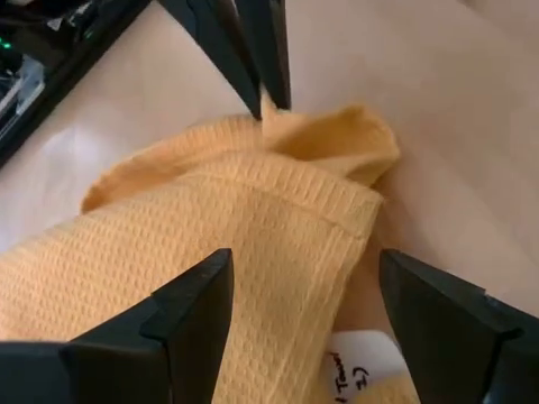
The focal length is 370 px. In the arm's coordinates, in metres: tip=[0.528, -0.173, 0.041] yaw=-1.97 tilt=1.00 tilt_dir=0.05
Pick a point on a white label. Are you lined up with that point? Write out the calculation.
White label: pixel (355, 377)
Spot straight below the gripper: (330, 278)
Gap right in the image ≈ -0.005 m, ignoring height (the point only appears right of the landing spot because of the viewpoint)
Gap up in the image ≈ -0.027 m
Image right, in the arm's axes = (cos(yaw), sin(yaw)) = (cos(-1.97), sin(-1.97)) = (-0.389, -0.921)
Image up, in the arm's axes = (-sin(yaw), cos(yaw)) = (0.921, -0.389)
Move = gap right × image right + gap up × image up = -0.005 × (-0.389, -0.921) + (-0.027) × (0.921, -0.389) = (-0.023, 0.015) m
Goal = tip + move = (0.528, -0.173) + (-0.023, 0.015) = (0.505, -0.158) m
Distance to move = √((-0.023)² + 0.015²) = 0.027 m
Lined up (within 0.02 m)? 0.027 ≥ 0.02, so no
